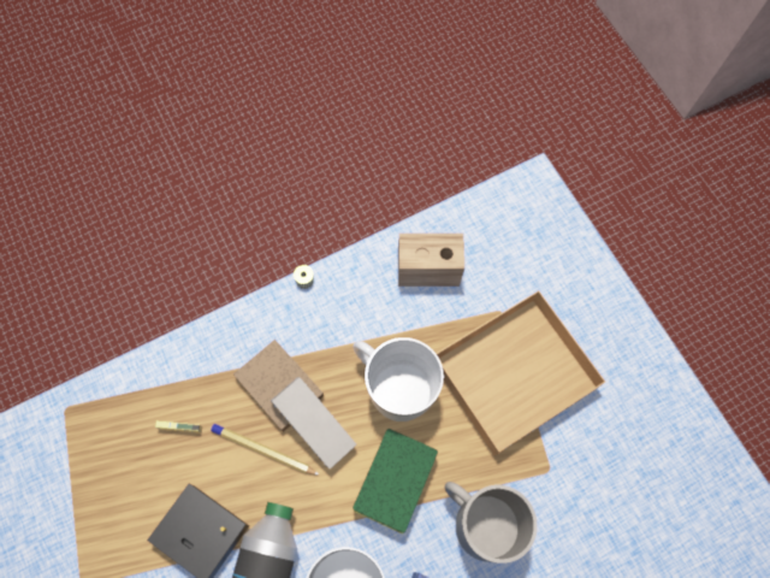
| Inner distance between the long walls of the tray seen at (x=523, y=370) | 130 mm |
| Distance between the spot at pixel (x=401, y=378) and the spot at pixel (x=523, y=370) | 149 mm |
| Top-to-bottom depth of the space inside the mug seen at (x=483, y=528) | 84 mm |
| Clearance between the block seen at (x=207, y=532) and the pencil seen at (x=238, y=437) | 61 mm |
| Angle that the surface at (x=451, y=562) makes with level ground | 0° |
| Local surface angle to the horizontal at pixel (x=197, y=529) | 0° |
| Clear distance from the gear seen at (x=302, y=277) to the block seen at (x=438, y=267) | 105 mm |
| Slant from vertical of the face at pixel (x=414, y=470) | 90° |
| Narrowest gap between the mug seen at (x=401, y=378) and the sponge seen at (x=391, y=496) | 11 mm |
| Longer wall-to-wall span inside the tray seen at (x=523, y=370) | 148 mm |
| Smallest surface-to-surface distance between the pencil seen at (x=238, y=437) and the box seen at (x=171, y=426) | 11 mm |
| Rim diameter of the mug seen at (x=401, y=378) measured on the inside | 81 mm |
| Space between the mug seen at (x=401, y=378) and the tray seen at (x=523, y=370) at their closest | 13 mm |
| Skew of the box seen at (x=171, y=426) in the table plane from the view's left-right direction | 5° |
